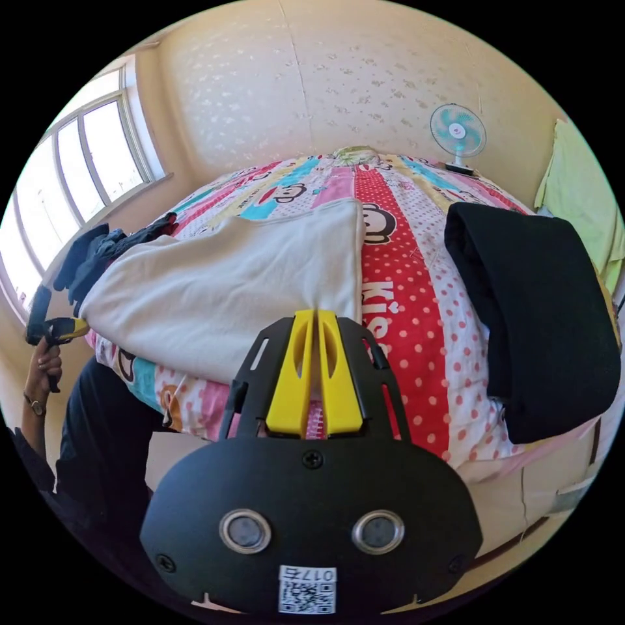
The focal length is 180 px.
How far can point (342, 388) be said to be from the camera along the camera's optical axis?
0.231 ft

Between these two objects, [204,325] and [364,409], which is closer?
[364,409]

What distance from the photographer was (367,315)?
0.588 ft

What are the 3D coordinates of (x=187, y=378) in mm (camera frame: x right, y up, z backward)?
(-130, -65, -158)

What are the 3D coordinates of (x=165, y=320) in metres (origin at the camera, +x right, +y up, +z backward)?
(-0.192, -0.006, -0.192)

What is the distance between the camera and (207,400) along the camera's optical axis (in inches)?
5.66

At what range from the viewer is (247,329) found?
0.170 meters

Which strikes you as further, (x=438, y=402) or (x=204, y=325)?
(x=204, y=325)

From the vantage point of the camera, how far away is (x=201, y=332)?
6.83 inches

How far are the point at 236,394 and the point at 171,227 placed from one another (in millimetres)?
776

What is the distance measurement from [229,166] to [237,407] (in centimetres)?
200.0

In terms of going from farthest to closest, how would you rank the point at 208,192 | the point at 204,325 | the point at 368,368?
the point at 208,192 → the point at 204,325 → the point at 368,368

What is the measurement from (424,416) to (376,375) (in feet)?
0.293

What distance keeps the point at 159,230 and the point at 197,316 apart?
1.858 feet

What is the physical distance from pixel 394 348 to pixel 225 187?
4.010ft

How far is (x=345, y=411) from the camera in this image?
0.062 m

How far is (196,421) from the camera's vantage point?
0.457ft

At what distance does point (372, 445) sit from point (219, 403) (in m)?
0.145

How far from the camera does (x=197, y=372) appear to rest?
6.00 inches

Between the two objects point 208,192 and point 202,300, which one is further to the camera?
point 208,192

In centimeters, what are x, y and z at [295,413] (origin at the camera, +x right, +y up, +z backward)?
(-0.6, -3.6, -6.2)

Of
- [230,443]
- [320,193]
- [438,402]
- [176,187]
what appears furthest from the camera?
[176,187]

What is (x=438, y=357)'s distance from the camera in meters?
0.140
